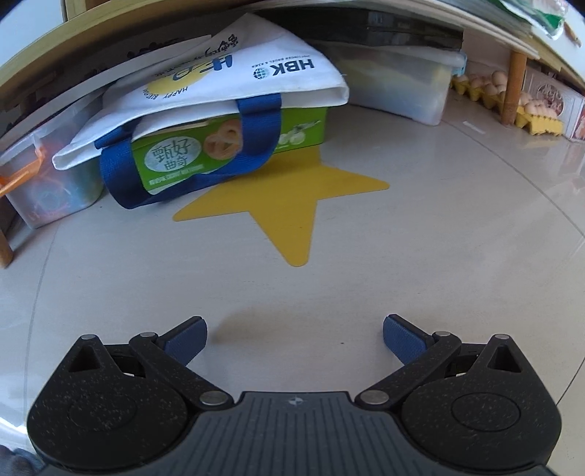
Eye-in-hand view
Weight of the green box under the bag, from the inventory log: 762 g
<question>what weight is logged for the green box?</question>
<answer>The green box is logged at 762 g.</answer>
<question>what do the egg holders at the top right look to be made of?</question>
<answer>They look like molded paper pulp or cardboard.</answer>
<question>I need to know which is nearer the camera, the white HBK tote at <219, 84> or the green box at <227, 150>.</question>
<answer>The white HBK tote</answer>
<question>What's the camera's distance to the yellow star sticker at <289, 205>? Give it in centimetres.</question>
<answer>21.6 cm</answer>
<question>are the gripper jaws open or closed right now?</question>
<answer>open</answer>
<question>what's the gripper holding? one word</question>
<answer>Nothing</answer>
